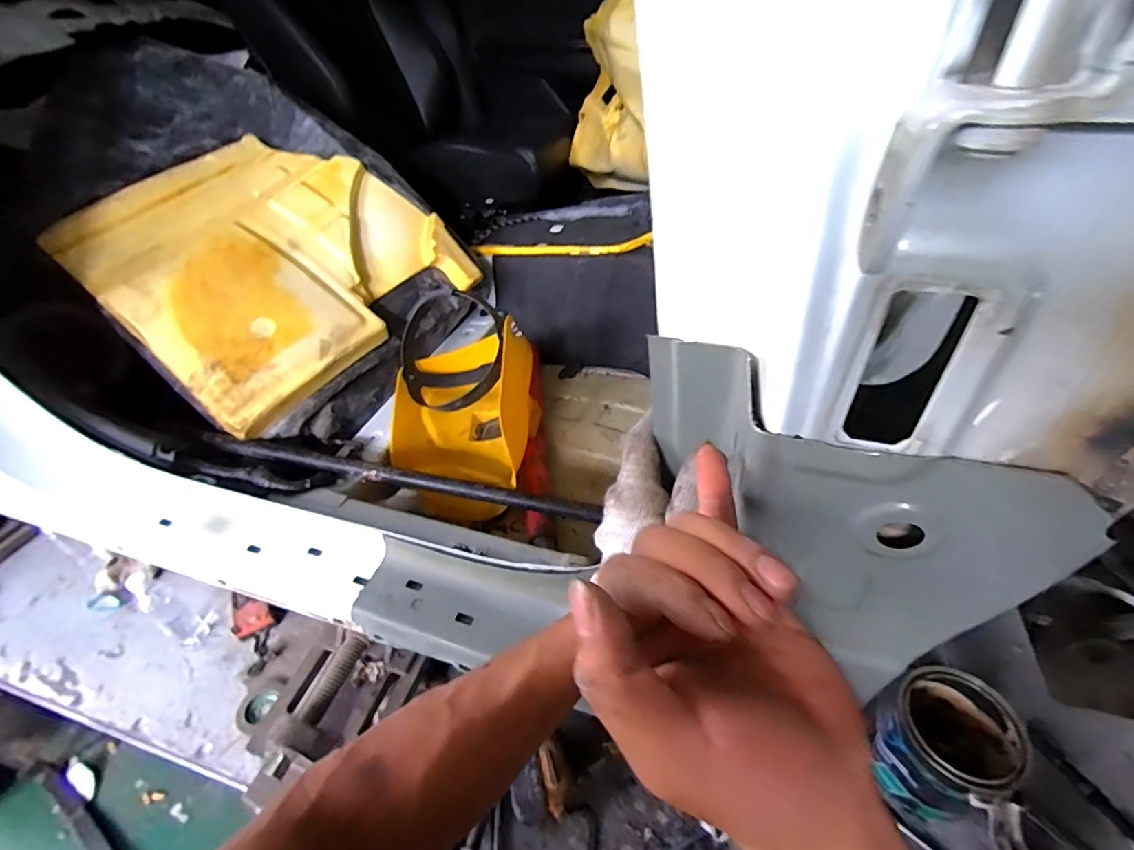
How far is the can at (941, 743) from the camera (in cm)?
75.2
